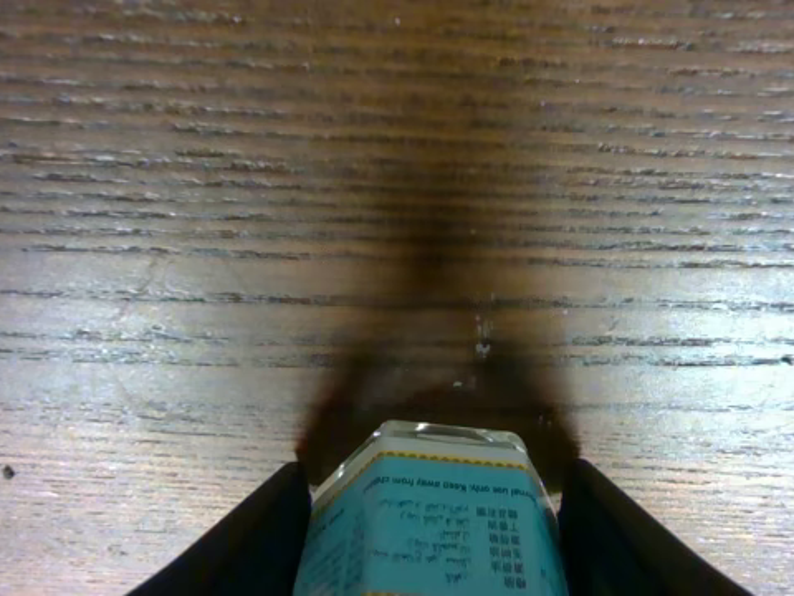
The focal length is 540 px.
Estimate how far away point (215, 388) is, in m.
0.09
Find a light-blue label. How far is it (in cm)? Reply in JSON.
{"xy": [430, 528], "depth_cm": 7.2}
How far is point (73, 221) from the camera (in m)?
0.07
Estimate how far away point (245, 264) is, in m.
0.08
